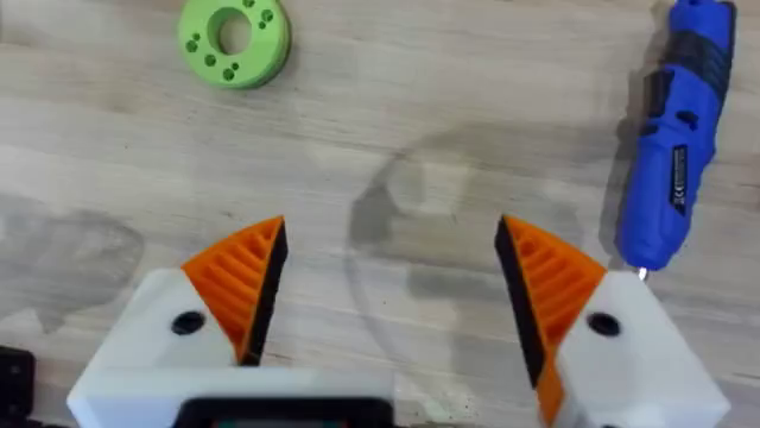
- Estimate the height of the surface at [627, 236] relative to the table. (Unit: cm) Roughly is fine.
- 3 cm.
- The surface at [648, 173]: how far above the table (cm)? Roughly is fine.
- 3 cm.
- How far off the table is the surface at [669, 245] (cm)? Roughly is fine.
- 4 cm.
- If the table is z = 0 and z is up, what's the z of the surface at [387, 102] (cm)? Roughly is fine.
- 0 cm.
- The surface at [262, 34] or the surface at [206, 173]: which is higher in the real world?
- The surface at [262, 34].
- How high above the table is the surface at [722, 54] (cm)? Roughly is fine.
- 4 cm.
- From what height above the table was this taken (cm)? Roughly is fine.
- 38 cm.
